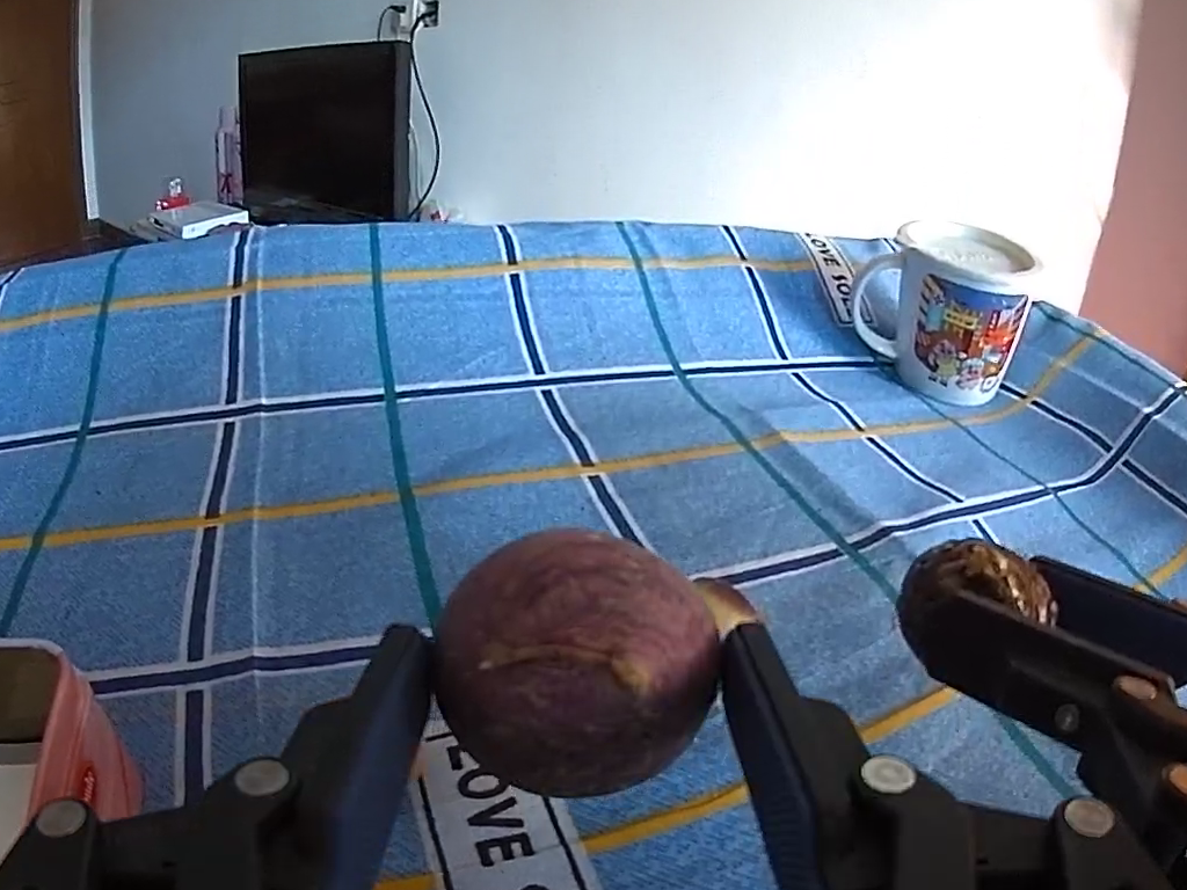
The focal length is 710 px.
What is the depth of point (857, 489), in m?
0.295
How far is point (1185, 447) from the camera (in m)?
0.299
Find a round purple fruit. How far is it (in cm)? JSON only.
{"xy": [579, 677], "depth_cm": 9.8}
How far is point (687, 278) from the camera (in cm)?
42.1
